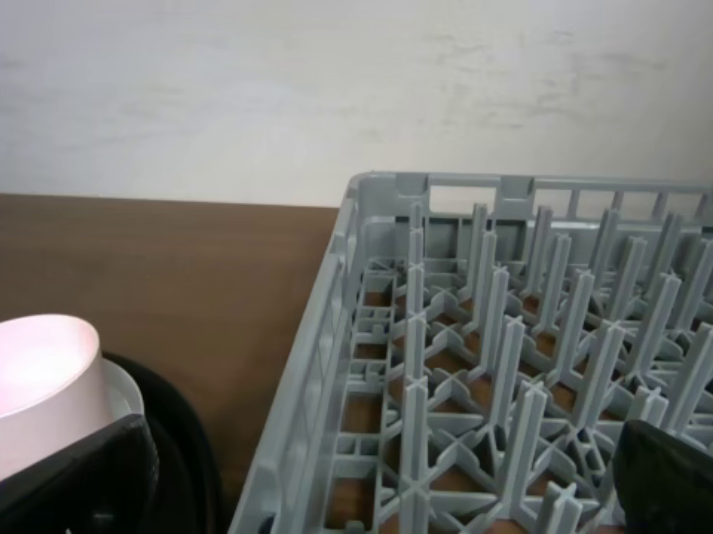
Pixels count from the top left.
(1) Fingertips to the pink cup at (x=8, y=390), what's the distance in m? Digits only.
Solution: 0.264
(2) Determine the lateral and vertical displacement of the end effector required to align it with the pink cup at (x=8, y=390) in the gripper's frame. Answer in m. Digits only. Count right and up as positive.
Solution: [-0.204, -0.099]
